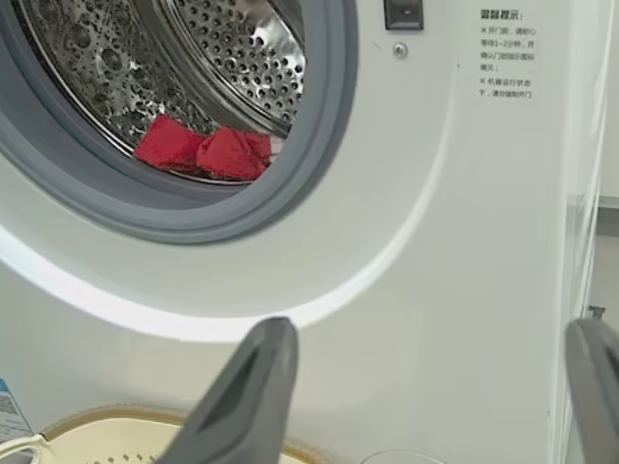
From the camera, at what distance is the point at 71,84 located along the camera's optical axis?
58.3cm

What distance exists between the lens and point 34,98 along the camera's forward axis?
1.770 ft

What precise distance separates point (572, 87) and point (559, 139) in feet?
0.086

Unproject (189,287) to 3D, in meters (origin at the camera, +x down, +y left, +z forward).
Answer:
(0.041, 0.087, 0.519)

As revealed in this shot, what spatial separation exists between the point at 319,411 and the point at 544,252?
21.9cm

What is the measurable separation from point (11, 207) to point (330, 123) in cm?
28.1

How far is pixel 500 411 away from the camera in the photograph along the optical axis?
439mm

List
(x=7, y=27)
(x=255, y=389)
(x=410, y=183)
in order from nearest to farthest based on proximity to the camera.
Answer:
(x=255, y=389) < (x=410, y=183) < (x=7, y=27)

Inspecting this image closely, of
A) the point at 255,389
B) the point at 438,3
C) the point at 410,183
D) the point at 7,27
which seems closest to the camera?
the point at 255,389

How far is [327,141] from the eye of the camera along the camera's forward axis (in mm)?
407

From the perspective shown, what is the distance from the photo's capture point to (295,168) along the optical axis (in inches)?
16.67

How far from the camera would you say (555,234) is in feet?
1.193

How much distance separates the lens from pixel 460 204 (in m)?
0.378

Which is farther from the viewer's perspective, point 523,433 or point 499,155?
point 523,433

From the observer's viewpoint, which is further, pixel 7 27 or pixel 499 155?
pixel 7 27

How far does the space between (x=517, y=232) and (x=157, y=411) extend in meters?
0.339

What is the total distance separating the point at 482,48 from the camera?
332 mm

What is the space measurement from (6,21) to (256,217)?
24.4cm

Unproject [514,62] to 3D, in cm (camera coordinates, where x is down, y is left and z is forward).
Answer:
(-8.2, -9.9, 32.9)

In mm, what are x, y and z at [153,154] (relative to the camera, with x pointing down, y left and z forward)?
(-58, 116, 544)

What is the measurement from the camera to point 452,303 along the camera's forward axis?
41.2cm

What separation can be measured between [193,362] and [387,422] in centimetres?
15.4
